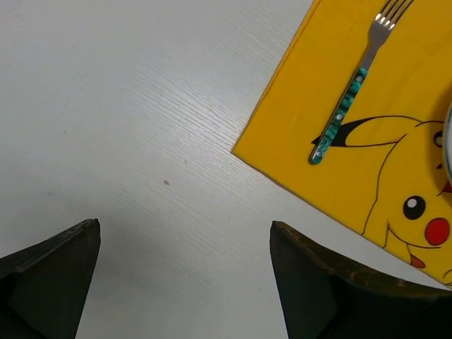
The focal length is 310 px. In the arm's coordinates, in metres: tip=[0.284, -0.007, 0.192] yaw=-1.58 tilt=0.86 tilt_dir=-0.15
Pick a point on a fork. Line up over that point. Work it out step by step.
Fork: at (329, 134)
Spot straight below the gripper: (162, 202)
Offset right in the picture ≈ 0.179 m
Offset up in the picture ≈ 0.074 m
Picture right, in the arm's axes = (cos(yaw), sin(yaw)) = (cos(-1.58), sin(-1.58)) = (-0.009, -1.000)
Picture up, in the arm's axes = (-sin(yaw), cos(yaw)) = (1.000, -0.009)
Move = offset right × picture right + offset up × picture up = 0.179 × (-0.009, -1.000) + 0.074 × (1.000, -0.009) = (0.072, -0.180) m
Goal = tip + move = (0.284, -0.007) + (0.072, -0.180) = (0.356, -0.187) m
Distance to move = √(0.072² + (-0.180)²) = 0.194 m
Lined up before moving (within 0.02 m)? 0.194 ≥ 0.02, so no
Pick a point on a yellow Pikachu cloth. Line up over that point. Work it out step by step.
Yellow Pikachu cloth: at (380, 181)
Spot straight below the gripper: (162, 202)
Offset right in the picture ≈ 0.248 m
Offset up in the picture ≈ 0.022 m
Picture right, in the arm's axes = (cos(yaw), sin(yaw)) = (cos(-1.58), sin(-1.58)) = (-0.009, -1.000)
Picture up, in the arm's axes = (-sin(yaw), cos(yaw)) = (1.000, -0.009)
Move = offset right × picture right + offset up × picture up = 0.248 × (-0.009, -1.000) + 0.022 × (1.000, -0.009) = (0.020, -0.248) m
Goal = tip + move = (0.284, -0.007) + (0.020, -0.248) = (0.304, -0.255) m
Distance to move = √(0.020² + (-0.248)²) = 0.249 m
Lined up before moving (within 0.02 m)? 0.249 ≥ 0.02, so no
